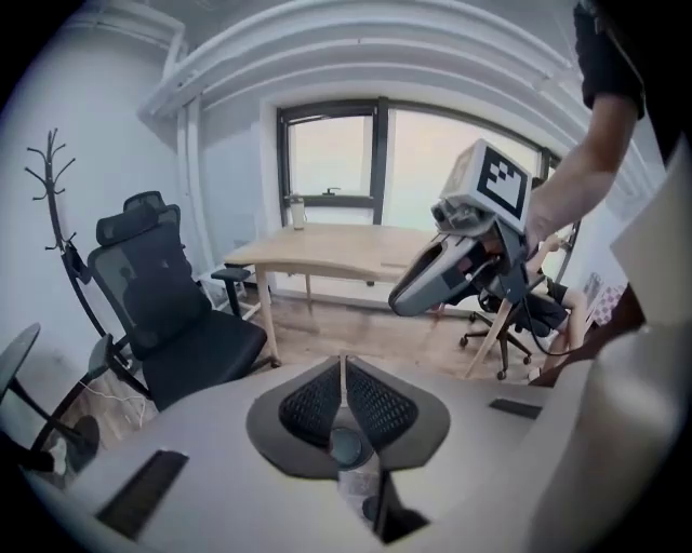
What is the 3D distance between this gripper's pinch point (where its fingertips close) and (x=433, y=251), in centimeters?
13.8

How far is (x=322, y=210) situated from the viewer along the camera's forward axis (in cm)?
142.6

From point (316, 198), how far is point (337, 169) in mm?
320

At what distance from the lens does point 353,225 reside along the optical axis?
3.697ft

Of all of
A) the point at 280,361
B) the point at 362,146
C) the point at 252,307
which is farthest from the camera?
the point at 252,307

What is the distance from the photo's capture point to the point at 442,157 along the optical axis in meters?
1.026

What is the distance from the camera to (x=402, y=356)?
1003mm

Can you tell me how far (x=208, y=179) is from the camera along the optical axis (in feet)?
3.742

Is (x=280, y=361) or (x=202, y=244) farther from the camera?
(x=202, y=244)

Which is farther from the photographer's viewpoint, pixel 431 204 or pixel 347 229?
pixel 431 204

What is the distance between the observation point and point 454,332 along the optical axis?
45.50 inches

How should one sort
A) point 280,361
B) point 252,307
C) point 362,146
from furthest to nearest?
point 252,307
point 362,146
point 280,361

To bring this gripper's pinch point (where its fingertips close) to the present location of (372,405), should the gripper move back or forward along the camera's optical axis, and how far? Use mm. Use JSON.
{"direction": "back", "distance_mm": 35}

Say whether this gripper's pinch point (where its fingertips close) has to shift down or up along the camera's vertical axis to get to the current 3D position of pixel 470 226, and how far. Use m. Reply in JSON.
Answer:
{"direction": "up", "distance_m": 0.098}

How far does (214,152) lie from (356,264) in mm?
1669

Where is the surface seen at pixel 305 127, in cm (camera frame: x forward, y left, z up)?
(111.3, 32.0, 129.9)

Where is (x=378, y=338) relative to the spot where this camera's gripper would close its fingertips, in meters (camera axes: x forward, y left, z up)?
(1.050, -0.269, -0.420)

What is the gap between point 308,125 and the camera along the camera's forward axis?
43.31 inches

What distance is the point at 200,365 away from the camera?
0.434 metres

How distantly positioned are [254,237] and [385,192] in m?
1.141

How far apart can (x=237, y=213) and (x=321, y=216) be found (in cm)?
73.9

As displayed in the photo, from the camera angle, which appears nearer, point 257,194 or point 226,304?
point 257,194

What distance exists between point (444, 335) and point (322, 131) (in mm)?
1983

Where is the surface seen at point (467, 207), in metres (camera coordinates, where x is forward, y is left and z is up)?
(0.118, -0.112, 0.061)

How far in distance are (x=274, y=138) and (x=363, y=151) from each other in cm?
78.5

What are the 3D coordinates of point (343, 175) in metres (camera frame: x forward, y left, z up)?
(1.272, -0.011, 0.869)

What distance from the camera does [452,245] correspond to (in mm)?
135
